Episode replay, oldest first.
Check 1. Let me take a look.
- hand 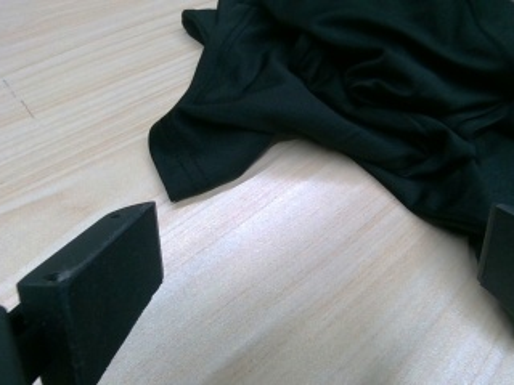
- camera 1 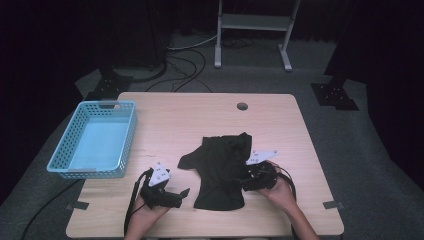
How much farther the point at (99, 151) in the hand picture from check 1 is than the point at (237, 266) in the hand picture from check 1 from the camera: 4.1 centimetres.
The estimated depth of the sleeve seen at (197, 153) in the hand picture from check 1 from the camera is 17.9 centimetres.
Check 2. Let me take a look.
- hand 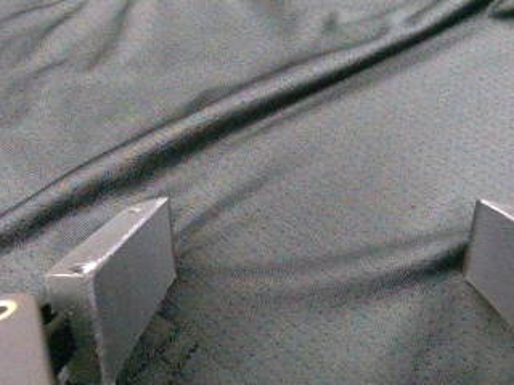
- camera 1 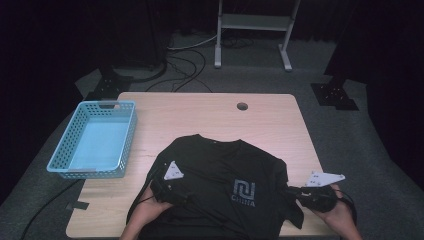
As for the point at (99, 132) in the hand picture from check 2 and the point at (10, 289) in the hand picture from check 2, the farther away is the point at (99, 132) in the hand picture from check 2.
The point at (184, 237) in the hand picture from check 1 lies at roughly 15.6 centimetres from the camera.
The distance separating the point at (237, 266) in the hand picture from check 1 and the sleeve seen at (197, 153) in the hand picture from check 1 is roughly 6.4 centimetres.
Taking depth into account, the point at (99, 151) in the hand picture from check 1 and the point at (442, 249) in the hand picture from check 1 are 17.5 centimetres apart.
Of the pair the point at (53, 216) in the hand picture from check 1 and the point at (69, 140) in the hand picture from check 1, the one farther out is the point at (69, 140) in the hand picture from check 1.
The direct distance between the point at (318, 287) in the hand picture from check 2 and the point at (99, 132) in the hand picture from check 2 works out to 10.0 centimetres.
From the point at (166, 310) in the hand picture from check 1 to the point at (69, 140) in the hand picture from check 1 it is 11.2 centimetres.
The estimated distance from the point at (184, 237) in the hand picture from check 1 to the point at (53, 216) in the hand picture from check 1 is 6.2 centimetres.
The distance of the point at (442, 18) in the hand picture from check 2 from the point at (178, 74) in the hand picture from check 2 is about 11.7 centimetres.
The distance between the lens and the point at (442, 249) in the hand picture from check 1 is 14.7 centimetres.
